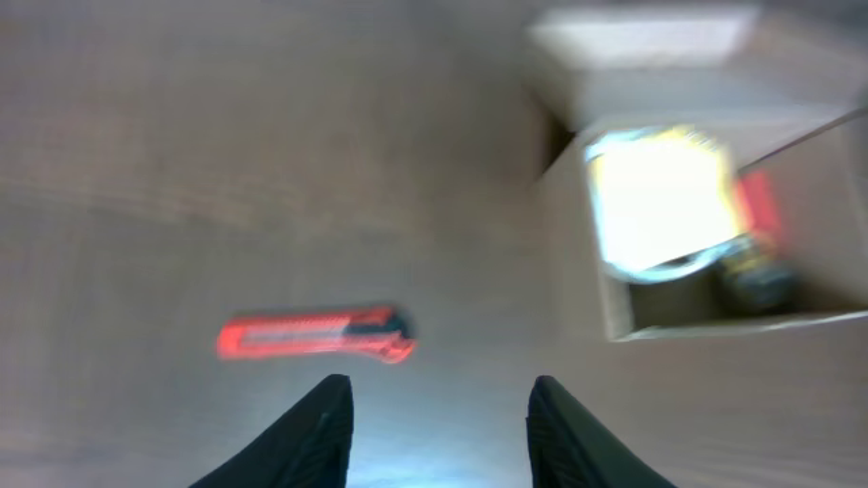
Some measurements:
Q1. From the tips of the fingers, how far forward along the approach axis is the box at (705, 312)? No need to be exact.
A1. 9 inches

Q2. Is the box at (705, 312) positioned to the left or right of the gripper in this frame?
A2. right

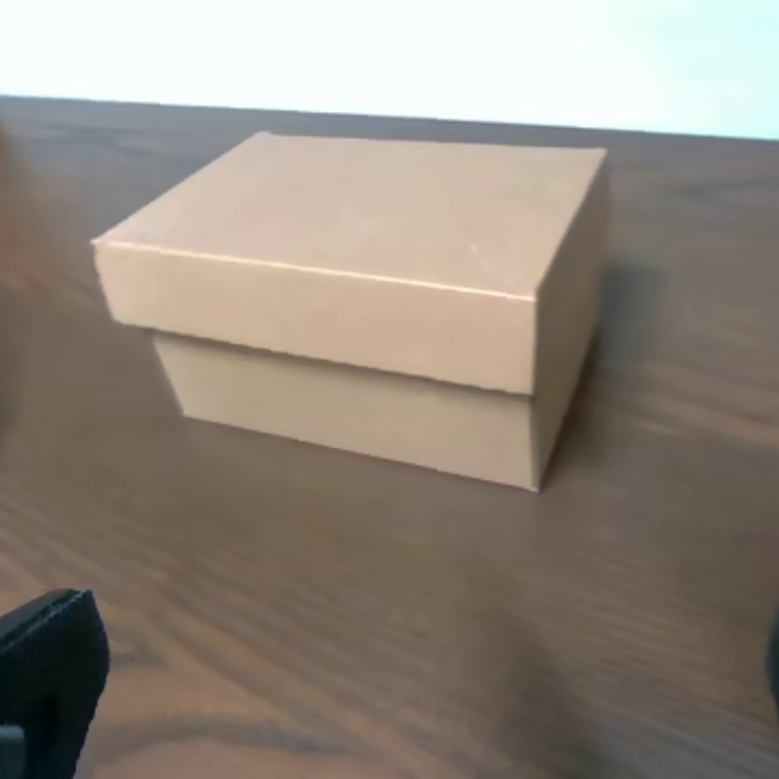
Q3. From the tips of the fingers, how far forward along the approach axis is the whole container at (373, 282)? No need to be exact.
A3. 7 inches

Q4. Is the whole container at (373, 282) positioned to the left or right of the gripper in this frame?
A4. left

